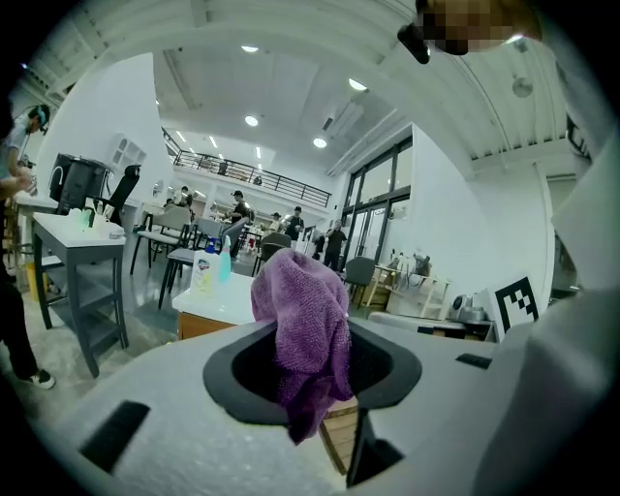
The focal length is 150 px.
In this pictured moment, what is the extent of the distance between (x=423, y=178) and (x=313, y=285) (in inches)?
133.33

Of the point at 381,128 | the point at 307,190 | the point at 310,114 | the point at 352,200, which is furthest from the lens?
the point at 307,190

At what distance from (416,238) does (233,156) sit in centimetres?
665.1

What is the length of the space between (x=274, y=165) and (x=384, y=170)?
4.16 meters

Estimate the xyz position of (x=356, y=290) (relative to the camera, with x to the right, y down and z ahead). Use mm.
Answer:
(857, 804, 2533)

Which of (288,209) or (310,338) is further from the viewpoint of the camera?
(288,209)

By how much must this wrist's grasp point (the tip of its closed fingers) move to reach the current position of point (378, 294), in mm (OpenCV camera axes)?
(1163, 769, 2196)

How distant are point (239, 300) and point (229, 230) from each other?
62.7 centimetres

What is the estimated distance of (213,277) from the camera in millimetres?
410

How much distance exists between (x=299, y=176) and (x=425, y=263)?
18.557 feet

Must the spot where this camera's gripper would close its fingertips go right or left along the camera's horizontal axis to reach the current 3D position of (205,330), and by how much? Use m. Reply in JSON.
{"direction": "left", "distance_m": 0.308}

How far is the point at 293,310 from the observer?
0.278 ft

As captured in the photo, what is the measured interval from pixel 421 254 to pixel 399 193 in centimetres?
174.7

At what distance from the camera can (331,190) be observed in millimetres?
6186

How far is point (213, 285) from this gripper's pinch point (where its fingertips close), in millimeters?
442

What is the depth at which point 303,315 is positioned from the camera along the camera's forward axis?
0.272 feet

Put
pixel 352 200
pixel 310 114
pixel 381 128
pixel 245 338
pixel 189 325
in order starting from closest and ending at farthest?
1. pixel 245 338
2. pixel 189 325
3. pixel 381 128
4. pixel 310 114
5. pixel 352 200

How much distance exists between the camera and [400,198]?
312.6 centimetres

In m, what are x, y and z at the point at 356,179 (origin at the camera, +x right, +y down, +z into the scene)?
(1.828, -2.572, 5.249)

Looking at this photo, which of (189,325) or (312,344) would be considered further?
(189,325)

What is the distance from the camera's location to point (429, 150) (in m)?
2.15

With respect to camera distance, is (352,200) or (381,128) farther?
(352,200)

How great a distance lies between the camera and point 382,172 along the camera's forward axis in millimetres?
3935

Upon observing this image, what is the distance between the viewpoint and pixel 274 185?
5.60m

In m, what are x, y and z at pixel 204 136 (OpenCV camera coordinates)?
(-4.016, -4.222, 4.109)

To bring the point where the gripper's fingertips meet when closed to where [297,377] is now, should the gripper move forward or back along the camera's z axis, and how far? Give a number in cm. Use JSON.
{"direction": "back", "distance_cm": 3.6}

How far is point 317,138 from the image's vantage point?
464.1 centimetres
